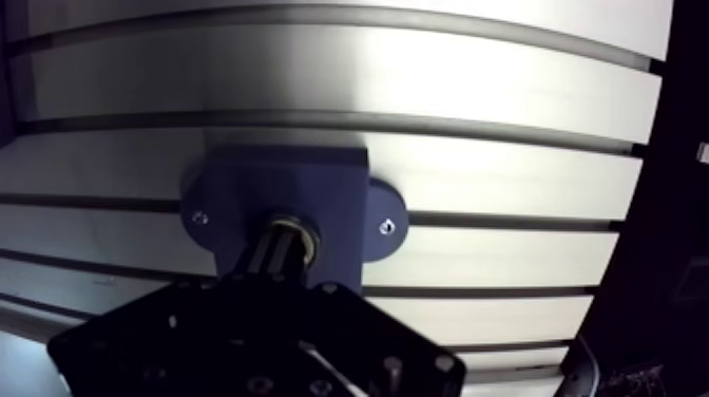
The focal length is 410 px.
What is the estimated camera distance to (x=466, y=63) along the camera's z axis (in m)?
0.172

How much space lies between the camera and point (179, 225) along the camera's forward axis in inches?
8.46

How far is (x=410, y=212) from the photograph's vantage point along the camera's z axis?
0.216 m

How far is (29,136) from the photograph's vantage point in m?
0.188

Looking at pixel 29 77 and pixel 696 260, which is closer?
pixel 29 77

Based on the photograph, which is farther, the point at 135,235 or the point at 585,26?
the point at 135,235

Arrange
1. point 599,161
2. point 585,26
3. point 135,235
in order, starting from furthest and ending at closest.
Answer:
point 135,235 → point 599,161 → point 585,26

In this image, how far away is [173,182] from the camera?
20.2cm

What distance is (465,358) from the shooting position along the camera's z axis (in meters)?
0.263

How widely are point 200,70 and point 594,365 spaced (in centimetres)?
34.4

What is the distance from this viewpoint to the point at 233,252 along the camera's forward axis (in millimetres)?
191

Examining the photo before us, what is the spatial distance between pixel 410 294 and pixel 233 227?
11.4cm

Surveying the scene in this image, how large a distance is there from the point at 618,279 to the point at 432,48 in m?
1.717

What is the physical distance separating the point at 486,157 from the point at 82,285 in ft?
0.908

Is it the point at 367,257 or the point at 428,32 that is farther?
the point at 367,257

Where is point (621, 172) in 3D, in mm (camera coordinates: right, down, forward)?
(157, -21, 194)

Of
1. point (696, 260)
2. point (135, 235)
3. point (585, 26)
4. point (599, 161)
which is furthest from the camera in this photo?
point (696, 260)

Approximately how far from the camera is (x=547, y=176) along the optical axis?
198 mm

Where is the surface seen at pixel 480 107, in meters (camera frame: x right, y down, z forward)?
(0.062, -0.049, 0.181)

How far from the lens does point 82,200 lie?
0.703ft

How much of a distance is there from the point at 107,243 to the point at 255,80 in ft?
0.472

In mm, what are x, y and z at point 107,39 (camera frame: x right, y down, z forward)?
(-124, -86, 165)

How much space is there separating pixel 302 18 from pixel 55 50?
140 mm
